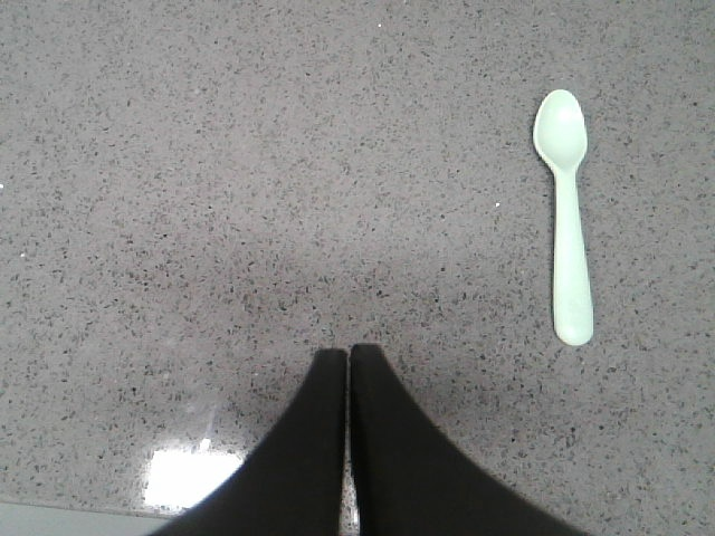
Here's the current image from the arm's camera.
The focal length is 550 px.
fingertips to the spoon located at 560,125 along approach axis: 247 millimeters.
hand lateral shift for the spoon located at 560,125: Right: 137 millimeters.
